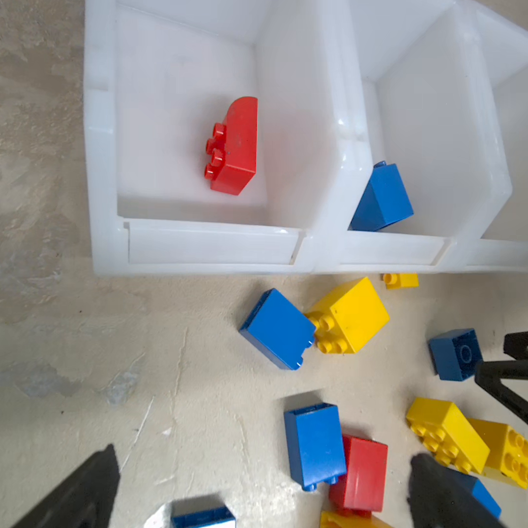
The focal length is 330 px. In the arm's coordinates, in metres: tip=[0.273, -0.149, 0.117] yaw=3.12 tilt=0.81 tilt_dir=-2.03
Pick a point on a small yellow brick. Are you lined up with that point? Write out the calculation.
Small yellow brick: at (350, 315)
Going straight down, the gripper lands at: (185, 427)
Offset right in the picture ≈ 0.094 m
Offset up in the picture ≈ 0.060 m
Picture right, in the arm's axes = (cos(yaw), sin(yaw)) = (cos(3.12), sin(3.12)) = (-1.000, 0.022)
Picture up, in the arm's axes = (-sin(yaw), cos(yaw)) = (-0.022, -1.000)
Move = offset right × picture right + offset up × picture up = 0.094 × (-1.000, 0.022) + 0.060 × (-0.022, -1.000) = (-0.095, -0.058) m
Target = tip + move = (0.273, -0.149) + (-0.095, -0.058) = (0.178, -0.207) m
Distance to move = √((-0.095)² + (-0.058)²) = 0.111 m
Lined up (within 0.02 m)? 0.111 ≥ 0.02, so no
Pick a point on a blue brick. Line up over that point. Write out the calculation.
Blue brick: at (311, 424)
Going straight down, the gripper lands at: (185, 427)
Offset right in the picture ≈ 0.073 m
Offset up in the picture ≈ -0.001 m
Picture right, in the arm's axes = (cos(yaw), sin(yaw)) = (cos(3.12), sin(3.12)) = (-1.000, 0.022)
Picture up, in the arm's axes = (-sin(yaw), cos(yaw)) = (-0.022, -1.000)
Move = offset right × picture right + offset up × picture up = 0.073 × (-1.000, 0.022) + (-0.001) × (-0.022, -1.000) = (-0.073, 0.003) m
Target = tip + move = (0.273, -0.149) + (-0.073, 0.003) = (0.200, -0.146) m
Distance to move = √((-0.073)² + 0.003²) = 0.073 m
Already lined up (within 0.02 m)? 0.073 ≥ 0.02, so no
